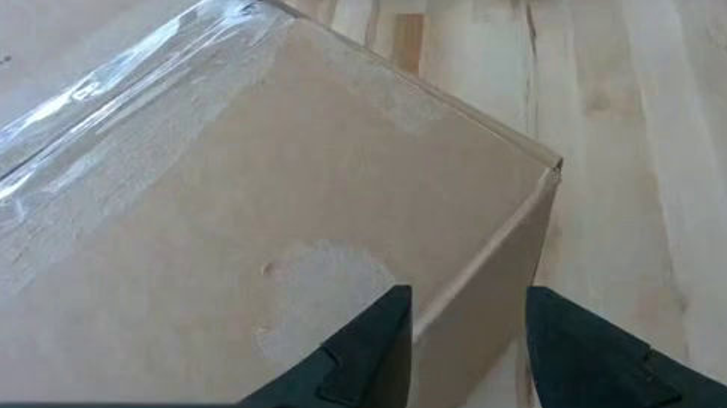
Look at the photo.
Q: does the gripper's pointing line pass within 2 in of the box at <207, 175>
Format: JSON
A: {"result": false}
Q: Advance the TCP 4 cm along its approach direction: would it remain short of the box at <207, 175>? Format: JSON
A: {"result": true}
